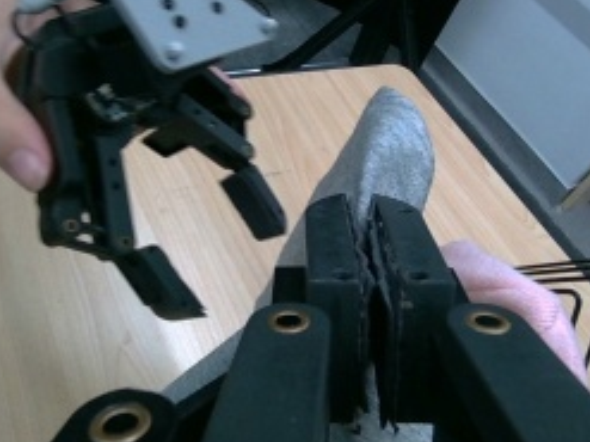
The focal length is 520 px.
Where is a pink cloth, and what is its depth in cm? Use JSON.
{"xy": [495, 285], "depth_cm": 26.5}
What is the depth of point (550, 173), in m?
1.59
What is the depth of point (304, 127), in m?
0.59
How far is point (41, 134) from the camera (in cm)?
20.7
